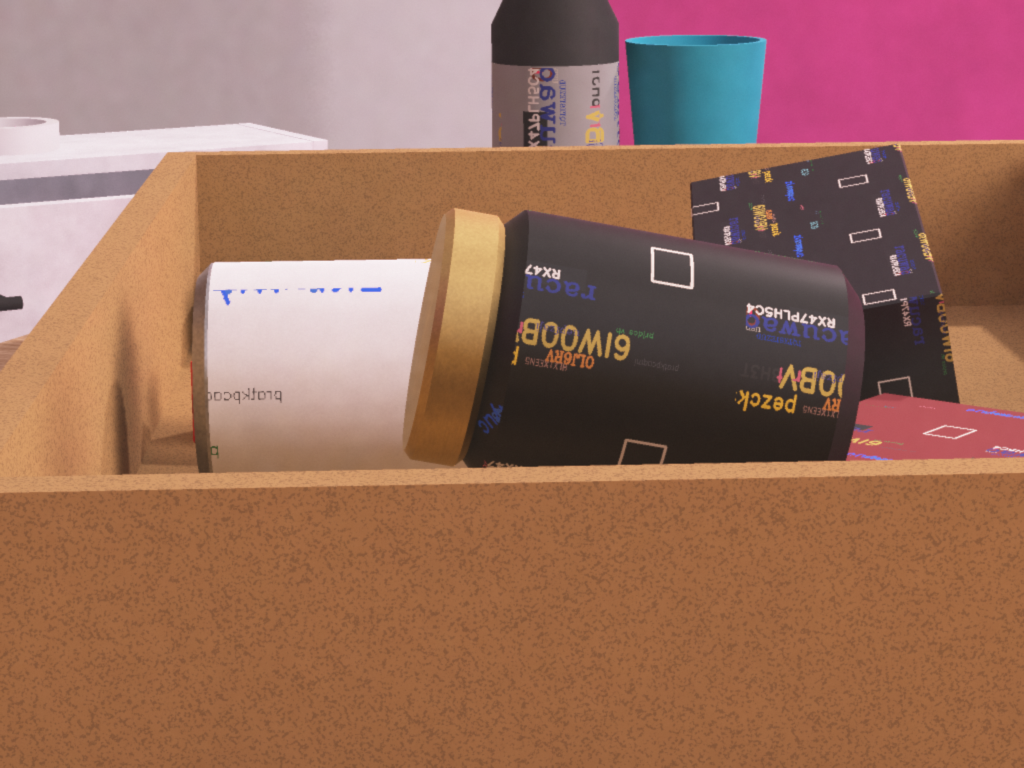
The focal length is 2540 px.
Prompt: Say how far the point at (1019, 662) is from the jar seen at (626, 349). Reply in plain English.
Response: Straight-line distance, the point at (1019, 662) to the jar seen at (626, 349): 12.6 cm.

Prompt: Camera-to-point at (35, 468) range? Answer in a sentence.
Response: The point at (35, 468) appears at a camera distance of 61.6 cm.

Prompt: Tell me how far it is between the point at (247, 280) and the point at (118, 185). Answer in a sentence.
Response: The vector from the point at (247, 280) to the point at (118, 185) has a length of 168.6 cm.

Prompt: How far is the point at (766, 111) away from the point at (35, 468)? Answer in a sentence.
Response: In the real scene, the point at (766, 111) and the point at (35, 468) are separated by 96.9 cm, point to point.

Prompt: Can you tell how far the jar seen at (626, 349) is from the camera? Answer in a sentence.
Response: Relative to the camera, the jar seen at (626, 349) sits at a depth of 61.3 cm.

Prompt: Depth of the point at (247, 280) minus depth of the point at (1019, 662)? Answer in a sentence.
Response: Compared with the point at (1019, 662), the point at (247, 280) is farther from the lens by 24.2 cm.

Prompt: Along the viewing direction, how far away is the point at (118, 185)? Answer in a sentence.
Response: The camera sees the point at (118, 185) at a depth of 244.0 cm.

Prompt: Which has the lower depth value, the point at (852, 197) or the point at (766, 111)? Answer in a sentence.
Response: Between the point at (766, 111) and the point at (852, 197), the nearer to the camera turns out to be the point at (852, 197).

